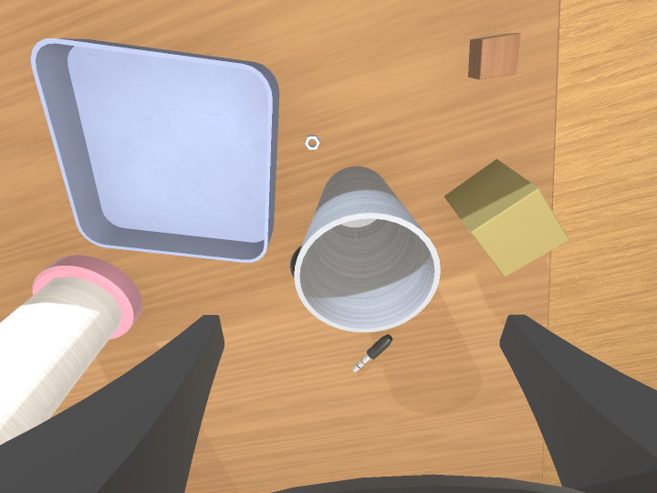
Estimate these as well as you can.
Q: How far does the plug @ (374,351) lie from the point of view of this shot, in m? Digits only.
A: 0.353
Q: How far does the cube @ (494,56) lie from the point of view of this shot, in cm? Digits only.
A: 20.7
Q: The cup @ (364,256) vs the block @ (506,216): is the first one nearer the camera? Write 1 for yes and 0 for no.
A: 0
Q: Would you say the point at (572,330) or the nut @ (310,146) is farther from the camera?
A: point at (572,330)
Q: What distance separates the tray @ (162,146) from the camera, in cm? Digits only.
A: 25.7
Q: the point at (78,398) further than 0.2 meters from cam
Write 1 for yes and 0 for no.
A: 1
